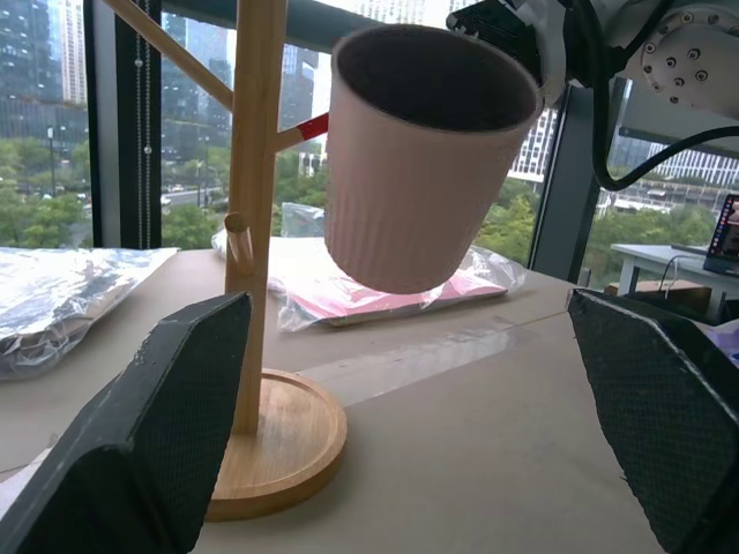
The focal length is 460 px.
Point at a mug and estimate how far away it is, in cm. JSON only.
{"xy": [423, 163], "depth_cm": 16.7}
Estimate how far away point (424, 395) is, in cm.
35.7
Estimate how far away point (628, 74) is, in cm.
27.2
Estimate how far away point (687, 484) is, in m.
0.065
